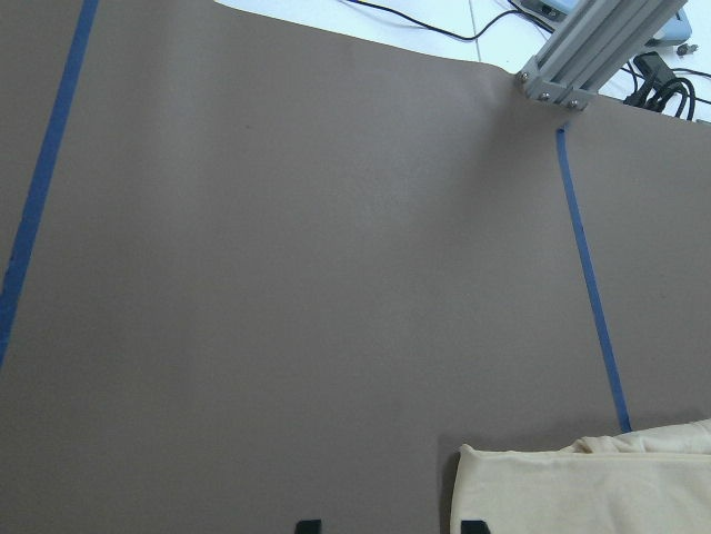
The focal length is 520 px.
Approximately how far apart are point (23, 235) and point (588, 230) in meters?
0.41

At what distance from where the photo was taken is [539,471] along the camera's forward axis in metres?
0.33

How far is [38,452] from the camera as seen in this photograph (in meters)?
0.26

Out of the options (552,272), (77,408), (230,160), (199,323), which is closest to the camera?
(77,408)

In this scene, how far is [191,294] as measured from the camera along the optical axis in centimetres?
31.2

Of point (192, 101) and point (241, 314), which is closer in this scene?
point (241, 314)

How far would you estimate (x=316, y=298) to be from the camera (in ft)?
1.10

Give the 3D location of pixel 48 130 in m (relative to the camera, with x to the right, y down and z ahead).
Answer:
(-0.195, -0.088, 0.326)

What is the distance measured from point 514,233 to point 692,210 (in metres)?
0.21

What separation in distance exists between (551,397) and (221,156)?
0.927 ft

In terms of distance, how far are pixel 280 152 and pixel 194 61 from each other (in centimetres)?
9.6

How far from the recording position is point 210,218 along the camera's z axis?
33.6 cm

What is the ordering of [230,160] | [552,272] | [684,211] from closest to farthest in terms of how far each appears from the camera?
[230,160]
[552,272]
[684,211]

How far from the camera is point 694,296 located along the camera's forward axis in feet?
1.45

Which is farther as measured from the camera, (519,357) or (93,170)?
(519,357)

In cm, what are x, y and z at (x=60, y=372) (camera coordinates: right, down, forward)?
(-15.6, 5.4, 27.3)

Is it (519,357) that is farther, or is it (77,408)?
(519,357)

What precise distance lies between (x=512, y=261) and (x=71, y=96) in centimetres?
33.2

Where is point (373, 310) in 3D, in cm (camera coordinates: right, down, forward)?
(1.2, 2.7, 34.3)

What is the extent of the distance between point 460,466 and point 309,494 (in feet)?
0.31

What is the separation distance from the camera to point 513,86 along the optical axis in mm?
483

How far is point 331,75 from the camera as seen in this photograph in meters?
0.42

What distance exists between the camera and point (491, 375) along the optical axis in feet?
1.15
